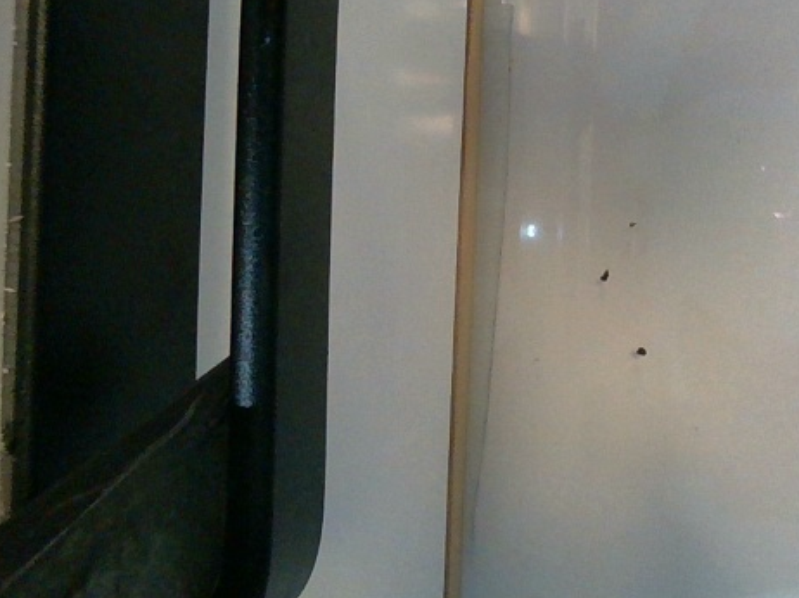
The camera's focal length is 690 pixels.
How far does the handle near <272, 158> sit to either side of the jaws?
left: 34 mm
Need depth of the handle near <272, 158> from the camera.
~82 mm
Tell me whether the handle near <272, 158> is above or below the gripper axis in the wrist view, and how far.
up: 37 mm
